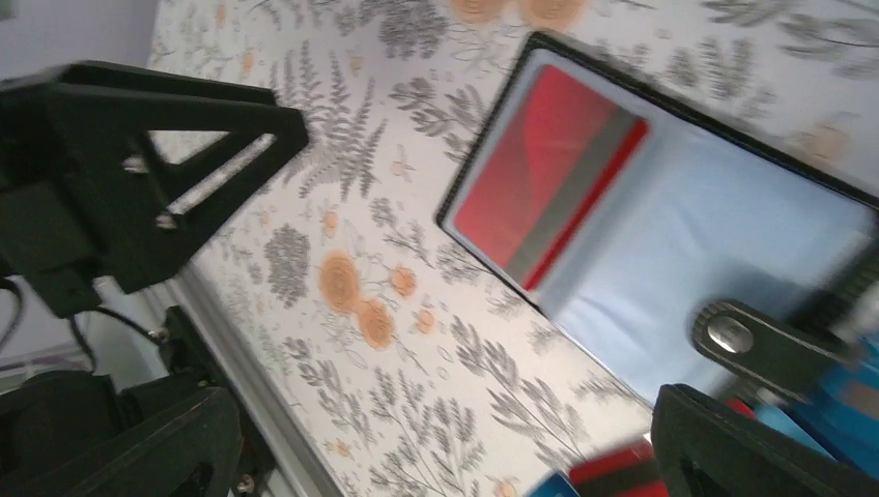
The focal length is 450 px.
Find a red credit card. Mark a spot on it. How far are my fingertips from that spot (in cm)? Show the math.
Where the fingertips would meet: pixel (450, 410), depth ~ 9.5 cm
Red credit card: pixel (572, 137), depth ~ 18.4 cm
Forward = object depth - fingertip depth = 18.4 - 9.5 = 8.9 cm
Right of the fingertips ~ 5.2 cm
Down from the fingertips ~ -8.2 cm
Total distance = sqrt(forward**2 + right**2 + down**2) = sqrt(8.9**2 + 5.2**2 + (-8.2)**2) = 13.2 cm
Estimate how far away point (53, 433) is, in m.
0.29
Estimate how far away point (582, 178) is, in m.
0.18
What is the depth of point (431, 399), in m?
0.26
